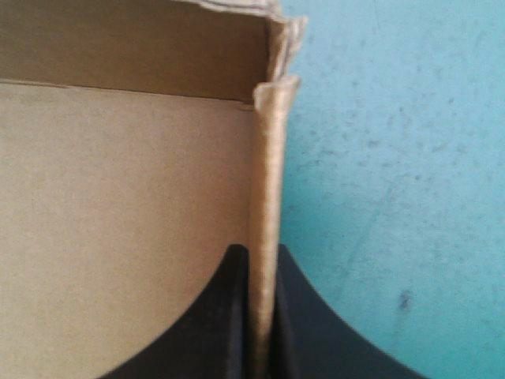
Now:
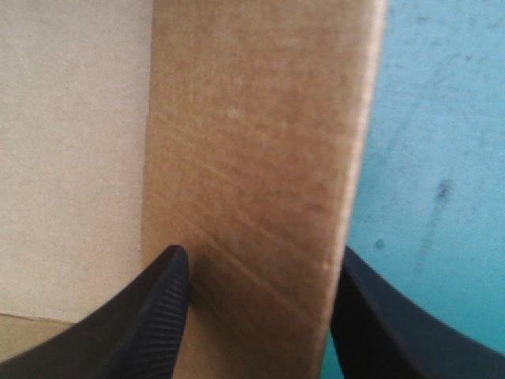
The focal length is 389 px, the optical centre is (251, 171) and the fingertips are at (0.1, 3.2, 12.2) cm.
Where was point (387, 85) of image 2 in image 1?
[344, 202]
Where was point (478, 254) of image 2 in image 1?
[442, 363]
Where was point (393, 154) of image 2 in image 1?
[354, 266]
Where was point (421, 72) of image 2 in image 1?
[375, 190]
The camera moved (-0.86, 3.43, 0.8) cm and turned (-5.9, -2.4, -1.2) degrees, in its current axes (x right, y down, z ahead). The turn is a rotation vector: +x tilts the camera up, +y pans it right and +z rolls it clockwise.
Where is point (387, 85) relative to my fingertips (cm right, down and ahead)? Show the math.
Same point in image 1: (344, 202)
Lens distortion: small
With the camera's turn undone = (344, 202) rotated by (5.9, 2.4, 1.2) degrees = (361, 164)
Shift in y = 164 - 85 = 79 px
Pixels from centre = 164 - 171 = -7 px
Depth = (focal length · move down - pixels from centre · move ahead) / shift = (389 · 3.43 - (-7) · 0.8) / 79 = (1334.27 - (-5.6)) / 79 = 1339.87 / 79 = 17.0 cm
Right of the camera = (x - centre x) · depth / focal length = (387 - 251) · 17.0 / 389 = 5.9 cm
Down from the camera = (y - centre y) · depth / focal length = (85 - 171) · 17.0 / 389 = -3.8 cm
From the fingertips = (right, down, depth) - fingertips = (5.9, -3.8, 17.0) - (0.1, 3.2, 12.2) = (5.8, -7.0, 4.8) cm
Between the fingers? no
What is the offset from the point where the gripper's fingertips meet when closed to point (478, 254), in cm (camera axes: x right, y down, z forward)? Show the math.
Same point in image 1: (442, 363)
Lens distortion: small
With the camera's turn undone = (442, 363) rotated by (5.9, 2.4, 1.2) degrees = (450, 323)
Shift in y = 323 - 254 = 69 px
Pixels from centre = 323 - 171 = 152 px
Depth = (focal length · move down - pixels from centre · move ahead) / shift = (389 · 3.43 - 152 · 0.8) / 69 = (1334.27 - 121.6) / 69 = 1212.67 / 69 = 17.6 cm
Right of the camera = (x - centre x) · depth / focal length = (478 - 251) · 17.6 / 389 = 10.3 cm
Down from the camera = (y - centre y) · depth / focal length = (254 - 171) · 17.6 / 389 = 3.8 cm
From the fingertips = (right, down, depth) - fingertips = (10.3, 3.8, 17.6) - (0.1, 3.2, 12.2) = (10.2, 0.6, 5.4) cm
Between the fingers? no
